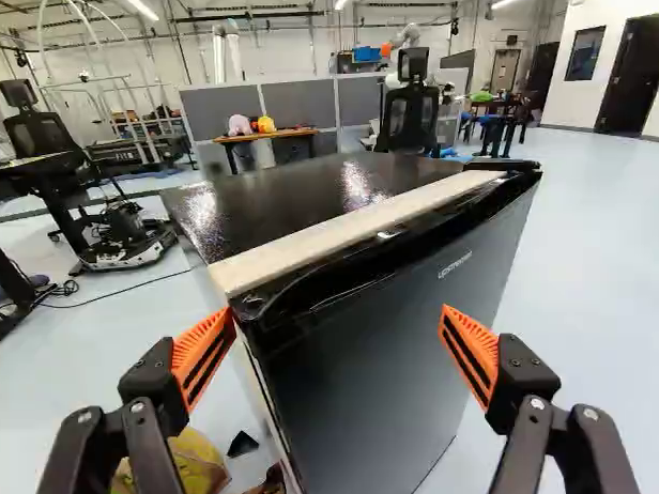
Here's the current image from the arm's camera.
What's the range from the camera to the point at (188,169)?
188.5 in.

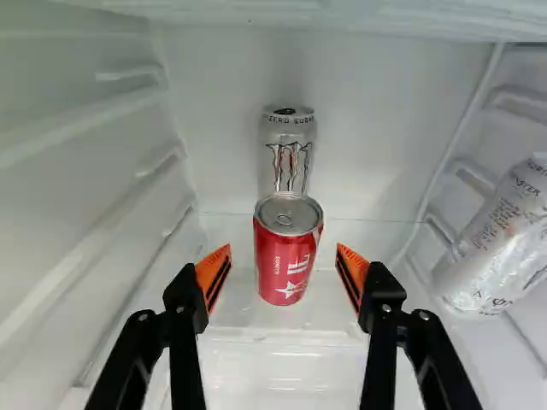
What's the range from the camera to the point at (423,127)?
10.1 in.

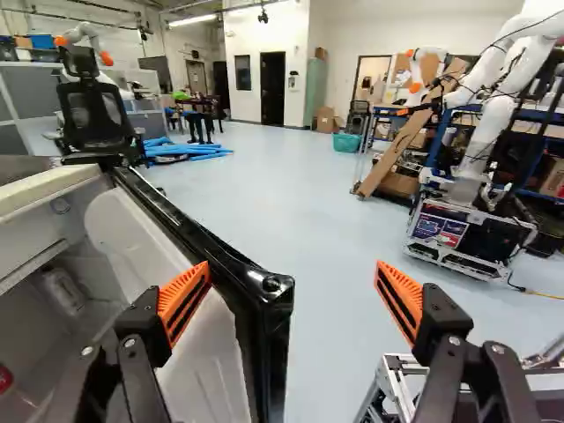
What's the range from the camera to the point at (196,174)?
106.1 in.

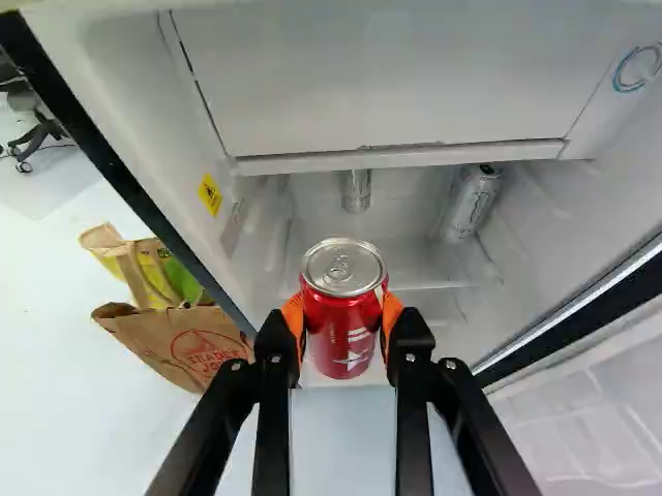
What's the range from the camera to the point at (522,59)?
7.3 in.

